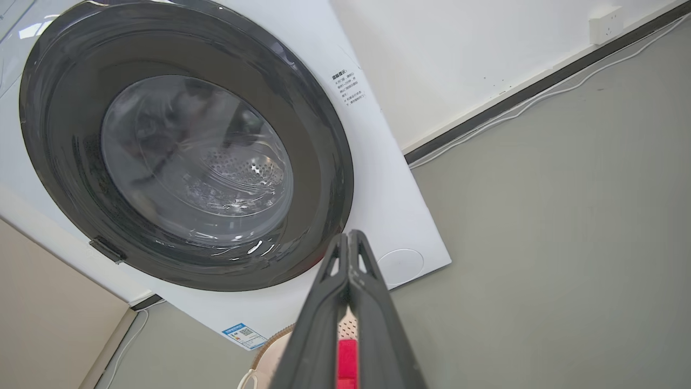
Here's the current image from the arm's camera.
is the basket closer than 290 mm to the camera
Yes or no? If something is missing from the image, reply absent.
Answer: no
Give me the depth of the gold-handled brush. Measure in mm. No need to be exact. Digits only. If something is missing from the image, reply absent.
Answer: absent
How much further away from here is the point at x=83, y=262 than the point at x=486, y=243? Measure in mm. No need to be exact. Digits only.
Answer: 607
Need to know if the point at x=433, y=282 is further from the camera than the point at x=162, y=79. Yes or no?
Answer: yes
